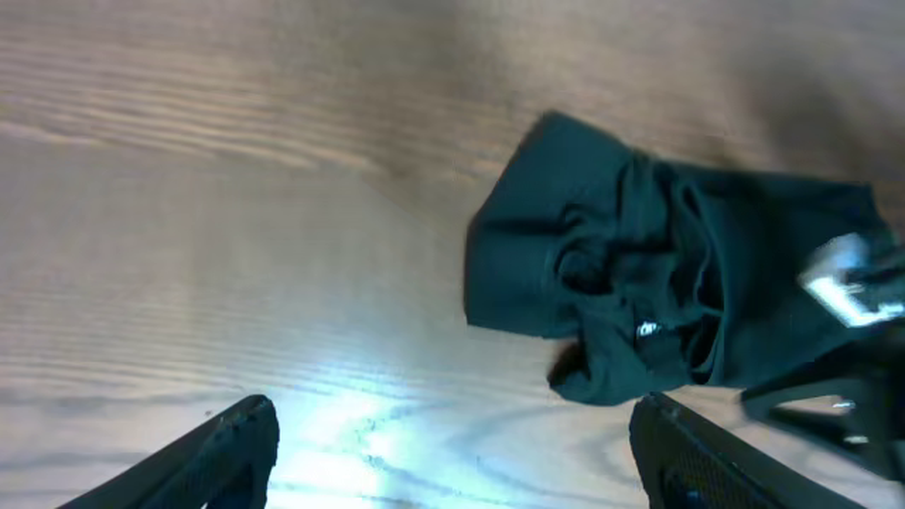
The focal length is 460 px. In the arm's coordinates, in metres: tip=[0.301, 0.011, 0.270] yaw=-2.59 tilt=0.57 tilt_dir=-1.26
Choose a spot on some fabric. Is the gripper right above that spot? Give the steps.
Fabric: pixel (637, 252)
Where the gripper would land: (402, 329)
Gap right in the picture ~ 0.190 m
Gap up in the picture ~ 0.064 m
Picture right, in the arm's axes = (cos(yaw), sin(yaw)) = (cos(-2.59), sin(-2.59)) = (-0.852, -0.524)
Picture up, in the arm's axes = (-sin(yaw), cos(yaw)) = (0.524, -0.852)
Move = gap right * picture right + gap up * picture up = 0.190 * (-0.852, -0.524) + 0.064 * (0.524, -0.852) = (-0.128, -0.154) m
Target = tip + move = (0.301, 0.011) + (-0.128, -0.154) = (0.173, -0.143) m
Length of the move = sqrt((-0.128)**2 + (-0.154)**2) = 0.200 m
Lined up (within 0.02 m)? 0.200 >= 0.02, so no
